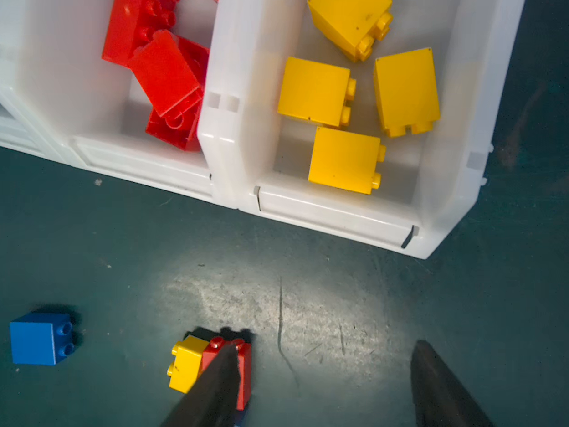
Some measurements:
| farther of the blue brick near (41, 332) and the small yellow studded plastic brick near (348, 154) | the blue brick |
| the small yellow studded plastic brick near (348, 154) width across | 3.8 cm |
